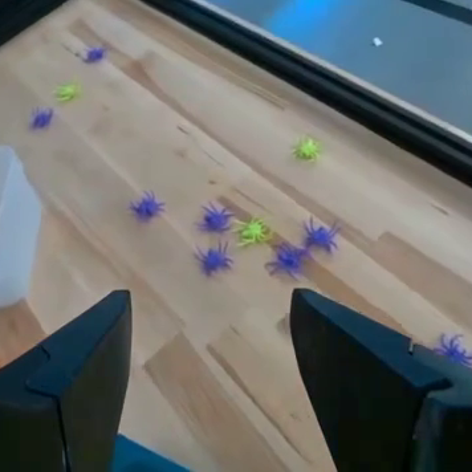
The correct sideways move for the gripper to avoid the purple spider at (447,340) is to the left.
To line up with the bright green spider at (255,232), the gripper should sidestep right.
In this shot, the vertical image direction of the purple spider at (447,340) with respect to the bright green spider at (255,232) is down.
